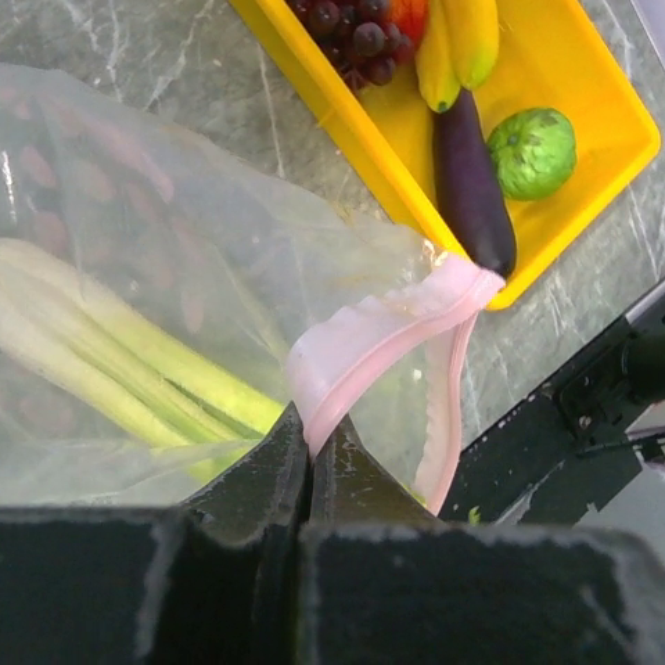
From the image, the width of the round green vegetable is estimated at 60 millimetres.
The distance from the camera to the round green vegetable is 453 millimetres.
The range from the camera to the yellow tray is 522 millimetres.
